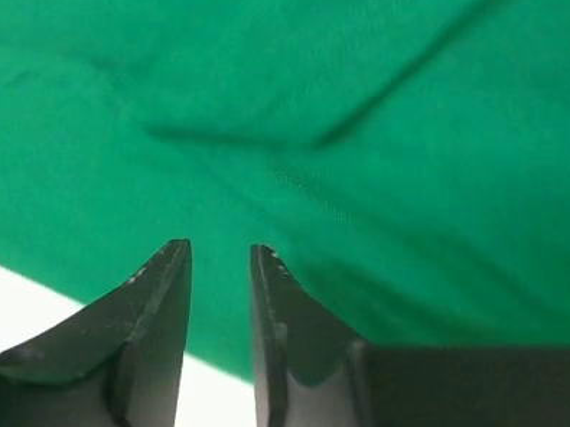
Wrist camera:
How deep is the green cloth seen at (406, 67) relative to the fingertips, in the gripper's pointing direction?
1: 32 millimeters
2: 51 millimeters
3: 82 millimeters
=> 2: 51 millimeters
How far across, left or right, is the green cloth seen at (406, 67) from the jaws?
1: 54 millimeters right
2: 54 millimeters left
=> 1: 54 millimeters right
